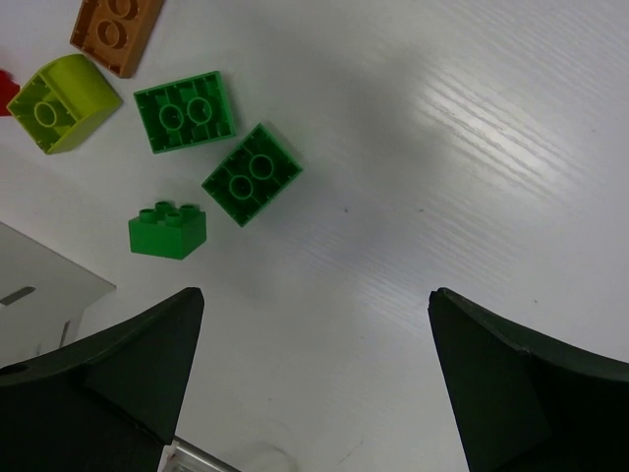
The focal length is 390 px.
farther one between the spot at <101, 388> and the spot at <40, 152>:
spot at <40, 152>
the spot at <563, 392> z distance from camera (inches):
3
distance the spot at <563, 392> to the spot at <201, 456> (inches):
13
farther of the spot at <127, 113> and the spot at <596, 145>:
spot at <127, 113>
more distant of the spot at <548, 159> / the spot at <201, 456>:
spot at <201, 456>
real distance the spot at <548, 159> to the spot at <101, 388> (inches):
8
